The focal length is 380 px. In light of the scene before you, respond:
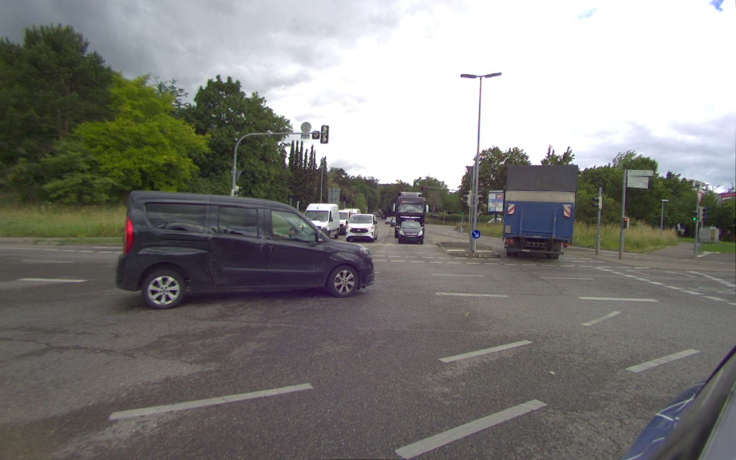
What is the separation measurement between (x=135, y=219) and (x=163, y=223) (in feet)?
1.23

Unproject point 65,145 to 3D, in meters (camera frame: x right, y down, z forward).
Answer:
(-22.31, -5.80, 28.52)

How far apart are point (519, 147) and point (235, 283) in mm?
52579

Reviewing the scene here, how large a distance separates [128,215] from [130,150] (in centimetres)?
3163

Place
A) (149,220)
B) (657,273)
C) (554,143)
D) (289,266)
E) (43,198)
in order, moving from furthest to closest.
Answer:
1. (554,143)
2. (43,198)
3. (657,273)
4. (289,266)
5. (149,220)

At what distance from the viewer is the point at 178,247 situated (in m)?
6.04

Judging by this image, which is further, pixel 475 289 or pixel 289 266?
pixel 475 289

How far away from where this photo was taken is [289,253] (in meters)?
6.83

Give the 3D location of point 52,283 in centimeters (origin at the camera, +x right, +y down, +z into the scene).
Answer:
(-648, 117, 794)

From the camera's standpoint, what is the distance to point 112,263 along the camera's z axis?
569cm

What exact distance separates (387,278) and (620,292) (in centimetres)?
522

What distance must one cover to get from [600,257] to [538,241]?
8.70 feet

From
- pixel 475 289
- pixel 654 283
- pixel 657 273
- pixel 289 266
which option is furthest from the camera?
pixel 657 273

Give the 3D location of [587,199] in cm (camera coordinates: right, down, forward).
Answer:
(2046, -230, 3476)

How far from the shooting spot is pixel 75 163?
29495mm

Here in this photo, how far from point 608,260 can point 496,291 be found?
1028 centimetres

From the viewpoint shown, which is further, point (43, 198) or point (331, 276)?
point (43, 198)

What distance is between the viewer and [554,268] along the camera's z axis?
12.8m

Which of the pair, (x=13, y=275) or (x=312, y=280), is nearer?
(x=312, y=280)

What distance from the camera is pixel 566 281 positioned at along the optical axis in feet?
32.0

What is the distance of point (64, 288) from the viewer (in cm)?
756

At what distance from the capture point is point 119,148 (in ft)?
110

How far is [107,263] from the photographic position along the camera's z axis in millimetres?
5738
